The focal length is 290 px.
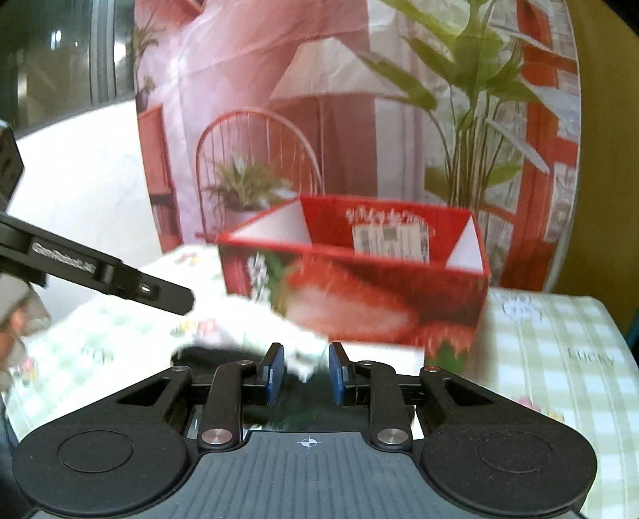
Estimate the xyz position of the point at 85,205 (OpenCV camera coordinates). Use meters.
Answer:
(-0.873, -0.286, 0.927)

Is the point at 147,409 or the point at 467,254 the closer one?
the point at 147,409

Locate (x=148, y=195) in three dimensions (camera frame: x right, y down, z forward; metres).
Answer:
(-0.645, -0.340, 1.082)

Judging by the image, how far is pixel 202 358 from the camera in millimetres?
283

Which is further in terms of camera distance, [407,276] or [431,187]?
[431,187]

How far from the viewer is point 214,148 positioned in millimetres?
715

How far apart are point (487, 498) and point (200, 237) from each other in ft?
3.175

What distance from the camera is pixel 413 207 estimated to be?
453mm

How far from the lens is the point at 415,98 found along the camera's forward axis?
44.7 centimetres

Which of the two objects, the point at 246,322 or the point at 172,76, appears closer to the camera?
the point at 246,322

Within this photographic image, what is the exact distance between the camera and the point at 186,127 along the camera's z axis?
741mm

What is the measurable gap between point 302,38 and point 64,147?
999mm

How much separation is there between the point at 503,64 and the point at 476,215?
30.5 cm

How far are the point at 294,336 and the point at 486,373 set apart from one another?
0.230 m

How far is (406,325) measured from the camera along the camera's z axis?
29.0cm

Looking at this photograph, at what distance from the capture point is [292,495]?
4.1cm

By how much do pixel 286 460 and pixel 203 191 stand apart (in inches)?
33.86

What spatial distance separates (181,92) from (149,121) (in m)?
0.210

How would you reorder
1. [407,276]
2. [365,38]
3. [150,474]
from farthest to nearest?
[365,38] > [407,276] > [150,474]

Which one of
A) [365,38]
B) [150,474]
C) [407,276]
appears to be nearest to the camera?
[150,474]

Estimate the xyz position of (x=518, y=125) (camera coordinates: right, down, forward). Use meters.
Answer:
(0.373, -0.267, 0.373)

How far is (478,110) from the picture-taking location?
1.321ft

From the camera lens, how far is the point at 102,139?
35.45 inches
